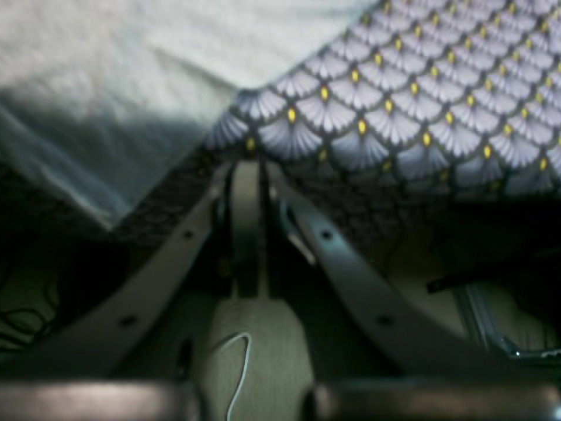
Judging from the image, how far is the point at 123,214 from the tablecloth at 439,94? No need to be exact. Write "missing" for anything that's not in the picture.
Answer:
about 197 mm
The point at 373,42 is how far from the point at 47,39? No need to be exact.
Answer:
about 186 mm
